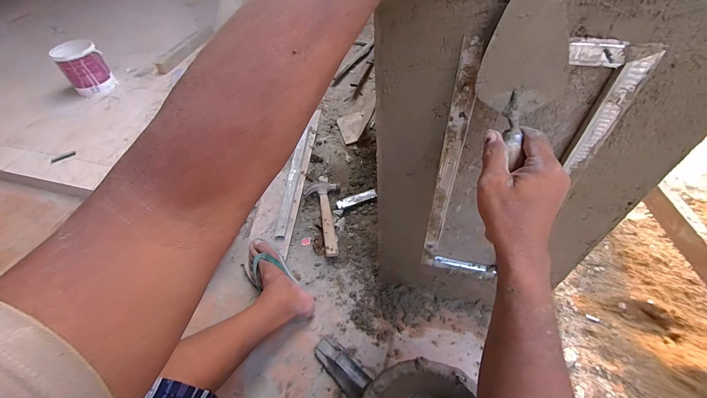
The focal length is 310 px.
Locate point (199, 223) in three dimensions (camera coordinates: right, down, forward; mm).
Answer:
(-101, 16, 206)

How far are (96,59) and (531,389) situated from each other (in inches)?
78.74

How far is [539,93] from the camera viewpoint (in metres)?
0.354

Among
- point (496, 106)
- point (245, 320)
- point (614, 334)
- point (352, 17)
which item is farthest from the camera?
point (614, 334)

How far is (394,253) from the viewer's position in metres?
0.762

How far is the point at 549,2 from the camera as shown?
0.299 meters

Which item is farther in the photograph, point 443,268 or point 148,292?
point 443,268

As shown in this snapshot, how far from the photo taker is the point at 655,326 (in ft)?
2.646

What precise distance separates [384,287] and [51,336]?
0.776 metres

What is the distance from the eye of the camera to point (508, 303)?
1.019ft

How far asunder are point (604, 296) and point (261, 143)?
41.66 inches

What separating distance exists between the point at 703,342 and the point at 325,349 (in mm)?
880

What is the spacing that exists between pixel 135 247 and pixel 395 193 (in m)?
0.468

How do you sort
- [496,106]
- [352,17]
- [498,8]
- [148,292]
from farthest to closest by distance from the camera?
[496,106], [498,8], [352,17], [148,292]

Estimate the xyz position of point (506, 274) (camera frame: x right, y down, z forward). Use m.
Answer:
(0.152, 0.075, 0.312)

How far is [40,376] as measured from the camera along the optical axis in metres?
0.149

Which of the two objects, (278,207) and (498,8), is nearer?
(498,8)

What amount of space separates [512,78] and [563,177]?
0.416ft

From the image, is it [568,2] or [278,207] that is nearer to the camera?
[568,2]

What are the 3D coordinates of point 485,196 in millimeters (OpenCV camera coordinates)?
(133, -2, 316)

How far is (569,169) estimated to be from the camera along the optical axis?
459 mm

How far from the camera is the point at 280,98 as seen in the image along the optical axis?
0.641 feet

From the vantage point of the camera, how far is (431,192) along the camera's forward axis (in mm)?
572
